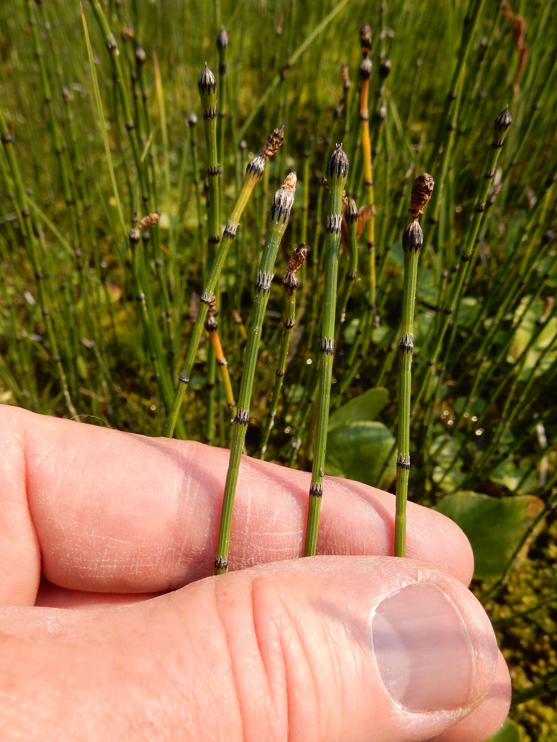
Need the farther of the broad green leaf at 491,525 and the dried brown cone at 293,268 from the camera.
The broad green leaf.
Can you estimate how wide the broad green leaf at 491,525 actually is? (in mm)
17 millimeters.
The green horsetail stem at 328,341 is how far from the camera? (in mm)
104 millimeters.
